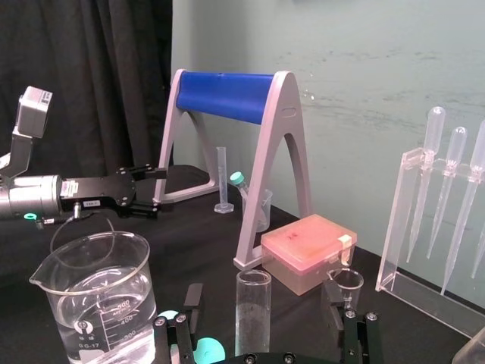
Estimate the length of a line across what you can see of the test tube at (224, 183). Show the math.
Physical size ≈ 13.6 cm
Opposite edges: (224, 147), (224, 213)
Size in pixels = 213 - 147 = 66 px
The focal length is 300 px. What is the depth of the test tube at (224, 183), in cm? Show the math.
Distance = focal length × physical size / size in pixels = 300 × 13.6 / 66 = 61.8 cm
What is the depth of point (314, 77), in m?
0.800
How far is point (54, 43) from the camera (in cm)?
101.1
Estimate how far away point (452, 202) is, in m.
0.605
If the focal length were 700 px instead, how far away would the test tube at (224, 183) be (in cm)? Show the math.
Distance = focal length × physical size / size in pixels = 700 × 13.6 / 66 = 144.2 cm
